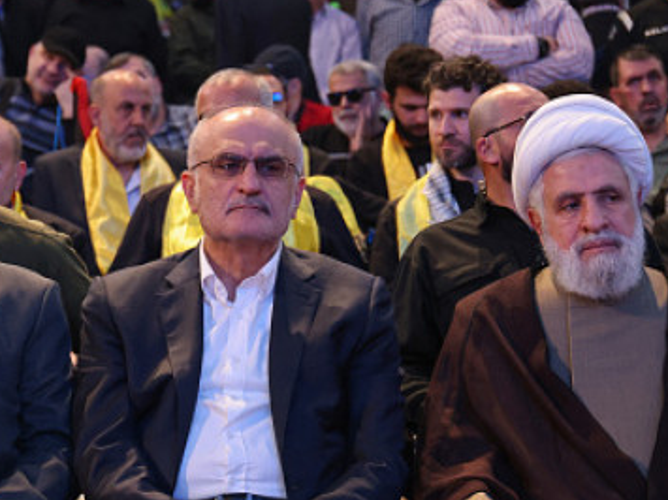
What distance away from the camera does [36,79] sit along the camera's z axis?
759cm

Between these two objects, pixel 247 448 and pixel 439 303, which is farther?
pixel 439 303

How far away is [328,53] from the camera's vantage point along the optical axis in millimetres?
8817

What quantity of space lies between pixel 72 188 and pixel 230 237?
2681mm

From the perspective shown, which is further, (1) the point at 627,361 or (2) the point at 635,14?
(2) the point at 635,14

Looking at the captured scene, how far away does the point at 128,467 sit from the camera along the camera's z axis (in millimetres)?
3604

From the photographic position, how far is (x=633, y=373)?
362 cm

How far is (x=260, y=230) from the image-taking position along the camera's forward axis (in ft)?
12.6

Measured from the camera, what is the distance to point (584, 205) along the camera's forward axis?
3719 mm

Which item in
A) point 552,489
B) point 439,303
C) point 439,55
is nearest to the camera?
point 552,489

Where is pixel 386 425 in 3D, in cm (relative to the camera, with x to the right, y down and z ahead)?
(12, 41, 367)

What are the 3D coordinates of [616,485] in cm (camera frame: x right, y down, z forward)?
(62, 52, 348)

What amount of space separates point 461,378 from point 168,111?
4.23m

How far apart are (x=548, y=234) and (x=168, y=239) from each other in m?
1.86

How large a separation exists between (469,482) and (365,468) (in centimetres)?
25

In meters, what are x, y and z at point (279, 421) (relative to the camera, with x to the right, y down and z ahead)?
(-0.13, 0.40, 3.65)

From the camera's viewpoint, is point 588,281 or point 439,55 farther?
point 439,55

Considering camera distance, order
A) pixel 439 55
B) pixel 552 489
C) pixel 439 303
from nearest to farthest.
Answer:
pixel 552 489
pixel 439 303
pixel 439 55

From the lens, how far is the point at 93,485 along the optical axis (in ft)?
11.8

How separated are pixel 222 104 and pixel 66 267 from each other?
1.46 metres

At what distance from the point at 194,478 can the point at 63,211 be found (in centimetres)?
288

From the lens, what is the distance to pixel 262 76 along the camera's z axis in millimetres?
6588

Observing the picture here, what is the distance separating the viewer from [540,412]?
3.59 m
